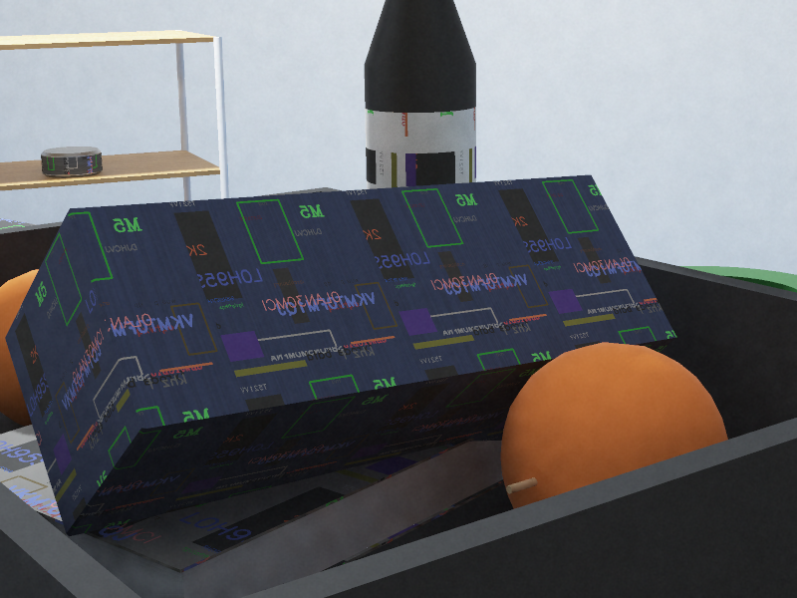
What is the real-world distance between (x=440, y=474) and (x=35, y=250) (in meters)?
0.249

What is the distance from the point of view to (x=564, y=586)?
0.295 metres

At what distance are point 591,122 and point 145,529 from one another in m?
3.348

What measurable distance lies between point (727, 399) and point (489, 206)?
0.400ft

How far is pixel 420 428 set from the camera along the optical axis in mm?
444

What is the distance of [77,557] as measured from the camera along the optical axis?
0.275 m

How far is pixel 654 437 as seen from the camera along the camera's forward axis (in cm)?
39.0

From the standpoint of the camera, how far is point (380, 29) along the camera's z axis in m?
0.707

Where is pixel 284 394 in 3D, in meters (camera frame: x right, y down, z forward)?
(-0.032, 0.027, 0.376)

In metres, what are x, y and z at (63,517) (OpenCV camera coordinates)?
(-0.100, 0.065, 0.401)

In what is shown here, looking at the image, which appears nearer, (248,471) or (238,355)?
(238,355)

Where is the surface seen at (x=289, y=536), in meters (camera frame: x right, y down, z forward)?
(-0.034, 0.073, 0.414)

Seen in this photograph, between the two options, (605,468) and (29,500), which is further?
(29,500)

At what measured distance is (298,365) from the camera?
384 millimetres

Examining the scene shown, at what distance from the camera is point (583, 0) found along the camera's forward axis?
3.586 metres

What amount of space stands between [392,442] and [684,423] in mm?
100

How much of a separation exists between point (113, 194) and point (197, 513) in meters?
4.003

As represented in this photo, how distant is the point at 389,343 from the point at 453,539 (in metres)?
0.130

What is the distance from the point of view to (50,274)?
39.0cm

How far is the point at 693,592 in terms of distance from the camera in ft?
1.059

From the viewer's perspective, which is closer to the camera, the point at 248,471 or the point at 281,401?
the point at 281,401
